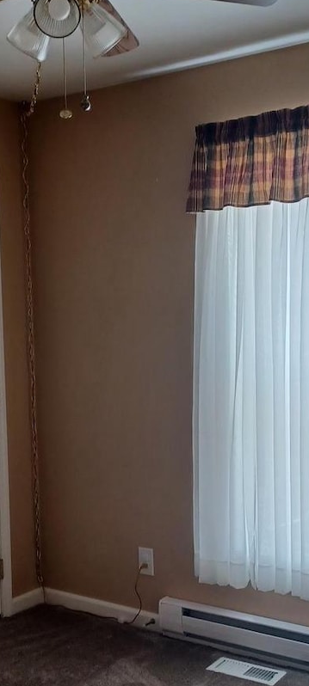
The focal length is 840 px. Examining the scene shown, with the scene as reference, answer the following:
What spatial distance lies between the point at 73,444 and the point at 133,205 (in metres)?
1.19

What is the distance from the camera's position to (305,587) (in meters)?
3.30

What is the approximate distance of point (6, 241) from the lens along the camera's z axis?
13.5ft

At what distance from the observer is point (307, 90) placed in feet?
10.9

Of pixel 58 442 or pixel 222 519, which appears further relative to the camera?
pixel 58 442

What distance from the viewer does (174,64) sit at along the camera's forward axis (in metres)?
3.59

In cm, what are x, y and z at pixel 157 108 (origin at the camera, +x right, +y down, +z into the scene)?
(1, -103, 375)

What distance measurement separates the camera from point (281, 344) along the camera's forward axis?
335cm

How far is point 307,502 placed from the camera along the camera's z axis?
3267 millimetres

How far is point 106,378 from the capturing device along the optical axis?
3.99m

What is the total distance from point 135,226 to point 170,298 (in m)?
0.38

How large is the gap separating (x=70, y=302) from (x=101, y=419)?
0.60 metres

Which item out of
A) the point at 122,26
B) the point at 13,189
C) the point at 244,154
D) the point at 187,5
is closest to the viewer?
the point at 122,26

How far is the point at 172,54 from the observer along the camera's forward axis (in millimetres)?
3462

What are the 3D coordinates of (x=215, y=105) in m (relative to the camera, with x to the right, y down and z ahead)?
(0.25, -0.99, 3.59)

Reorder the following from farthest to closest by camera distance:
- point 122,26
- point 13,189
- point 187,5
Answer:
point 13,189 → point 187,5 → point 122,26

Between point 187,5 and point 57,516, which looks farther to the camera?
point 57,516

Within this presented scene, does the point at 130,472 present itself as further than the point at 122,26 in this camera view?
Yes

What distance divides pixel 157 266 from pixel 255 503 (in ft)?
3.70

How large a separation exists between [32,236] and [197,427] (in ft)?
4.45

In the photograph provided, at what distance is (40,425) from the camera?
4.26 metres

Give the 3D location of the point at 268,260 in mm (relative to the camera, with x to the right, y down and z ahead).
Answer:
(450, -323, 3368)

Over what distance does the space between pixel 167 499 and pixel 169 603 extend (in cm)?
46
